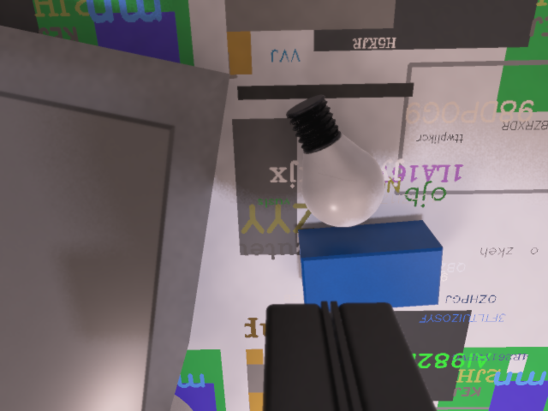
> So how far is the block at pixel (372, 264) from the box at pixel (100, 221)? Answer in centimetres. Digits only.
11.8
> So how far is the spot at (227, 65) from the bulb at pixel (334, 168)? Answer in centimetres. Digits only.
6.2
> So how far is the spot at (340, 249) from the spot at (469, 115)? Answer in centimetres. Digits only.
8.0
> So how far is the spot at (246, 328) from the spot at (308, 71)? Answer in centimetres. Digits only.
13.6
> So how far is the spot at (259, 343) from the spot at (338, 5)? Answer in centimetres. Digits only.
17.1
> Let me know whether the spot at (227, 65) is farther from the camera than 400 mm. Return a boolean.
False
